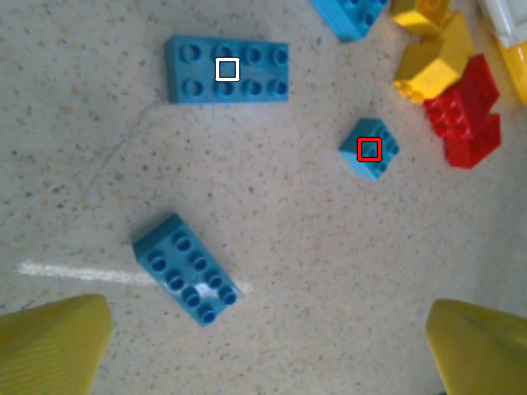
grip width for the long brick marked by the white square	31 millimeters
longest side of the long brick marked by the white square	66 millimeters
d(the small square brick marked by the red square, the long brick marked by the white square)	111 millimeters
